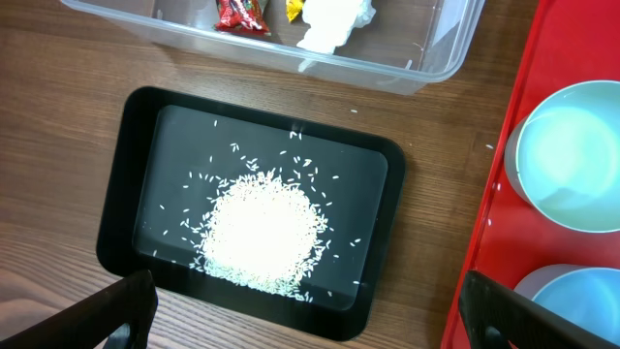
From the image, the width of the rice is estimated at 11.1 cm.
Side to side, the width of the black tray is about 20.0 cm.
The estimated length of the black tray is 28.0 cm.
